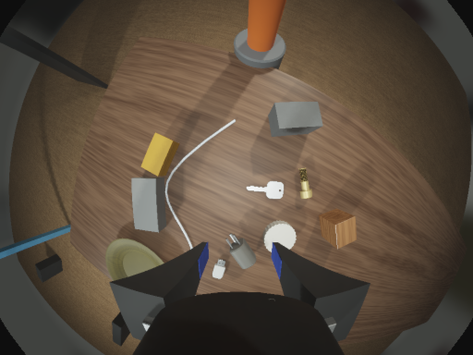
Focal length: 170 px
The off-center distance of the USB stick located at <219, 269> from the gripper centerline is 0.03 meters left.
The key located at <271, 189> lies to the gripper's right.
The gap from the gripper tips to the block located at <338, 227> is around 0.14 meters.
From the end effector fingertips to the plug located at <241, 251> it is 0.08 meters.
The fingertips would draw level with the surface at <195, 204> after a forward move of 0.10 meters.
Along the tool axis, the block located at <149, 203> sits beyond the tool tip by 0.07 meters.
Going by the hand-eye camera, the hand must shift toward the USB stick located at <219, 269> down.
